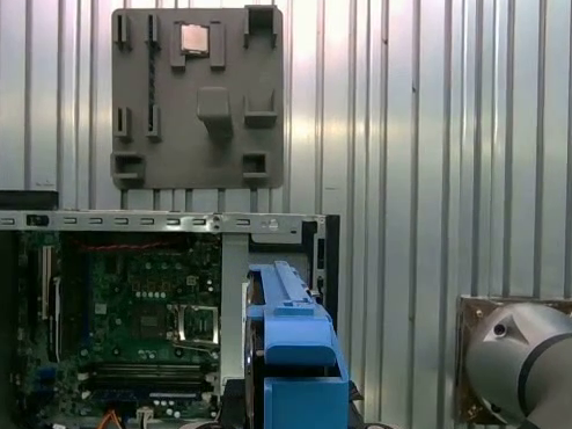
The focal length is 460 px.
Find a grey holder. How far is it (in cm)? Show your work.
Position in the image: (196, 71)
Edges: (197, 9), (197, 187)
Size in the image = 187 - 9 = 178 px
Real size ≈ 21.5 cm
Depth = focal length * real size / size in the image = 460 * 21.5 / 178 = 55.6 cm
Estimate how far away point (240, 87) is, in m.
0.557
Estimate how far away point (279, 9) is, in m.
0.565
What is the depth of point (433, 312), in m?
0.574
